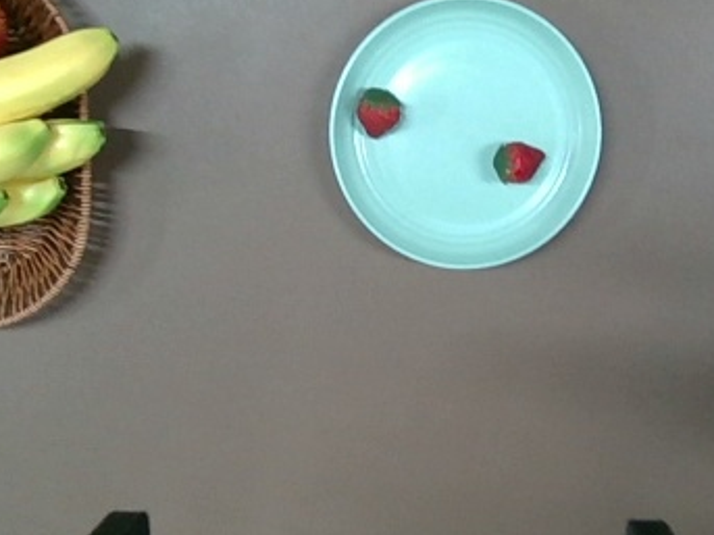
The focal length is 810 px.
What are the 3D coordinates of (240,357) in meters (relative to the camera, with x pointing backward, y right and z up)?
(-0.662, -0.092, -0.072)

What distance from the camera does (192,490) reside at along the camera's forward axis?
27.11 inches

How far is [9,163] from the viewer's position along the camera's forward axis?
1.817ft

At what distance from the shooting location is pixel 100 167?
25.31 inches

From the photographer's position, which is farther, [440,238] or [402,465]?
[402,465]

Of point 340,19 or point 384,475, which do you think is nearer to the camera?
point 340,19

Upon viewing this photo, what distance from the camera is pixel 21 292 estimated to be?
2.107ft

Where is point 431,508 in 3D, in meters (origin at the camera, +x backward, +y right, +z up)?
(-0.674, 0.063, -0.202)

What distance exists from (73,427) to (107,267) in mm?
139

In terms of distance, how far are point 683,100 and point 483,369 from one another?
0.860ft

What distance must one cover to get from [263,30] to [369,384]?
28.8 centimetres

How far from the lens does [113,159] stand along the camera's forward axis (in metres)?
0.641

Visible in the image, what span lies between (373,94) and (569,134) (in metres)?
0.150

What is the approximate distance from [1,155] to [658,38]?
47.1cm

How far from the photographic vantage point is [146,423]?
0.680 m

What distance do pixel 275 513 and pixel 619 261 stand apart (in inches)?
13.85

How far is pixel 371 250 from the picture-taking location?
0.637 metres

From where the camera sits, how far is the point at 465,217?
2.029 feet

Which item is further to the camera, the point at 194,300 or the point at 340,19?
the point at 194,300

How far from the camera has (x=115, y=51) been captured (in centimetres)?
57.7

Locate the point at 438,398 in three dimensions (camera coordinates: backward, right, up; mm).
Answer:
(-655, 67, -107)
